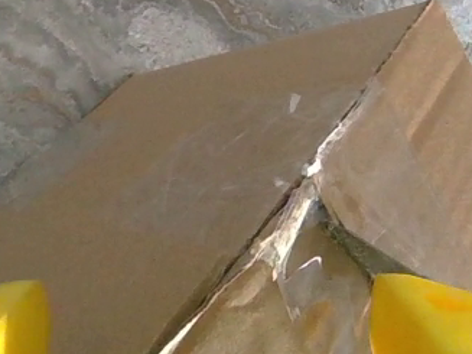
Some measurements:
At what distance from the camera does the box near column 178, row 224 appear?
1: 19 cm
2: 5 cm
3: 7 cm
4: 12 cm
4
